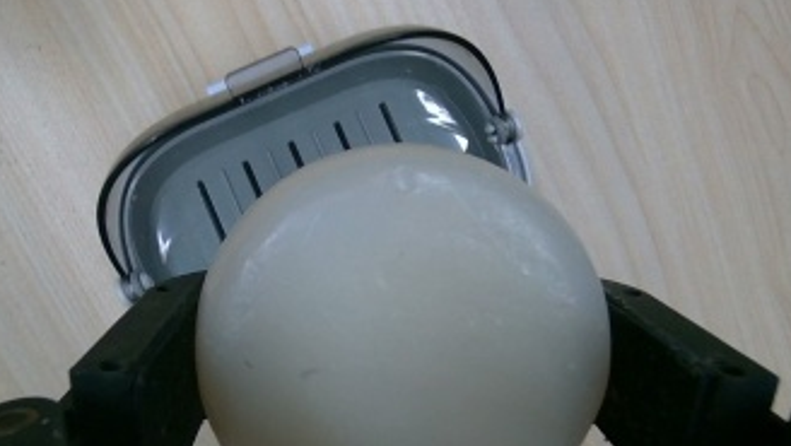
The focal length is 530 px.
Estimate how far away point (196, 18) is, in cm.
18.8
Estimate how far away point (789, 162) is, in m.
0.218
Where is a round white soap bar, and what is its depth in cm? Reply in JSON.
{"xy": [403, 343], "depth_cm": 7.7}
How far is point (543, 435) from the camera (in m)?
0.081
